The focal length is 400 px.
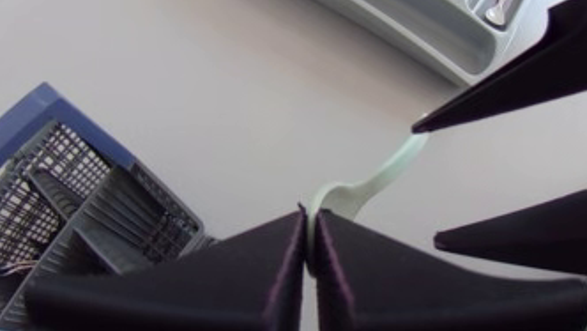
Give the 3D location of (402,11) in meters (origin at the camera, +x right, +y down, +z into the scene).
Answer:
(0.129, -0.181, 0.438)

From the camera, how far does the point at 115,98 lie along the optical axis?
0.398 meters

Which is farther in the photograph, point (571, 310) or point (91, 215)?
point (91, 215)

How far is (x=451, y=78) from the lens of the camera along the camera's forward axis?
0.372 metres

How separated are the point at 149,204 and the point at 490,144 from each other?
12.80 inches

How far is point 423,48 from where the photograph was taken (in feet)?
1.211

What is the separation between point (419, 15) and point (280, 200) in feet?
0.890

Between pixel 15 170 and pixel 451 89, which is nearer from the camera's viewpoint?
pixel 15 170

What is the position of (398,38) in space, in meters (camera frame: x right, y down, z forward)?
(0.106, -0.127, 0.380)

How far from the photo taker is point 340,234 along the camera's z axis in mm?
80

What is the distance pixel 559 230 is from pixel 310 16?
1.257 ft

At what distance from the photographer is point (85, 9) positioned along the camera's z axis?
45.3 cm

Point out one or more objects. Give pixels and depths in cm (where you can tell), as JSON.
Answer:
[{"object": "utensil", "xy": [363, 190]}, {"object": "basket", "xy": [43, 223], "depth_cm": 29.6}]

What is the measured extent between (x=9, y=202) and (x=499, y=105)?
1.043ft

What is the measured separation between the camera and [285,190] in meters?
0.360

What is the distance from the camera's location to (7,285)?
239 mm

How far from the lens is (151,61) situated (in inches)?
16.38

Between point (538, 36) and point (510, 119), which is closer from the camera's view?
point (510, 119)
